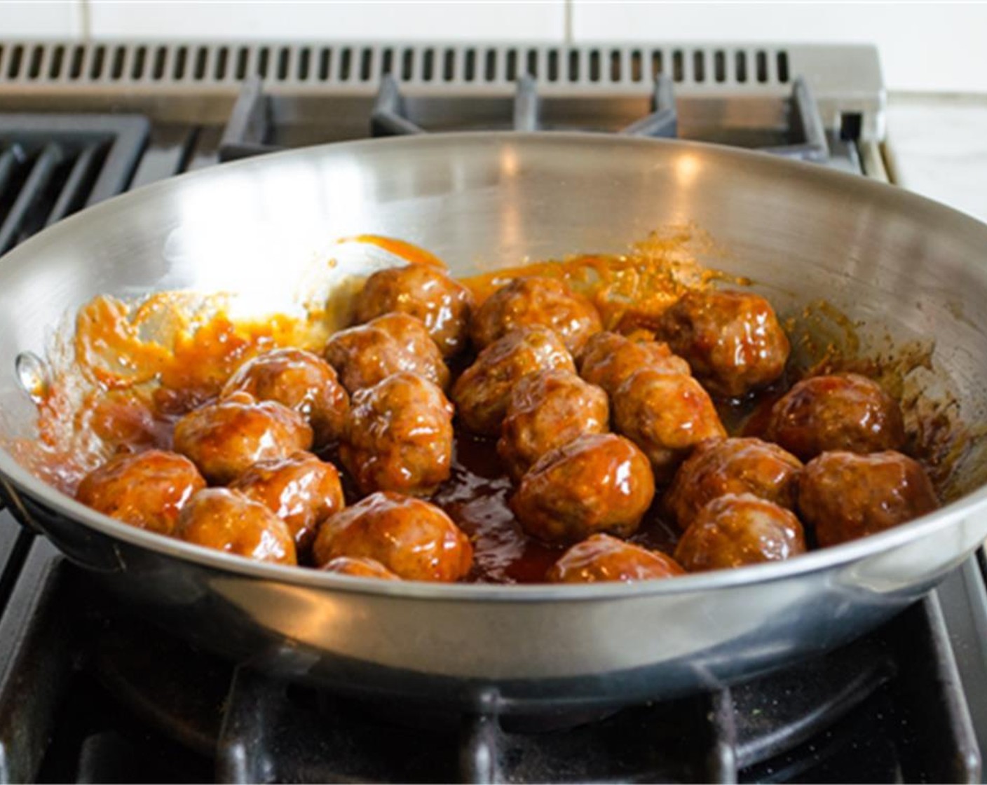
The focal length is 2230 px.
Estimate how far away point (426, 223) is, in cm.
80.8
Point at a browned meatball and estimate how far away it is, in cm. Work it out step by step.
Pixel: (398, 538)
Opposite edges: (323, 524), (471, 552)
Size in pixels = √((471 - 323)² + (552 - 524)²) = 151 px
True size ≈ 4.2 cm
Distance = focal length × true size / size in pixels = 2230 × 4.2 / 151 = 62.0 cm
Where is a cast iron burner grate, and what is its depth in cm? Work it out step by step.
Pixel: (525, 118)
Opposite edges: (229, 118), (821, 118)
Size in pixels = 821 - 229 = 592 px
True size ≈ 23.9 cm
Distance = focal length × true size / size in pixels = 2230 × 23.9 / 592 = 90.0 cm
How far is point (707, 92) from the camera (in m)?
0.941
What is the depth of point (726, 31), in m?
1.009
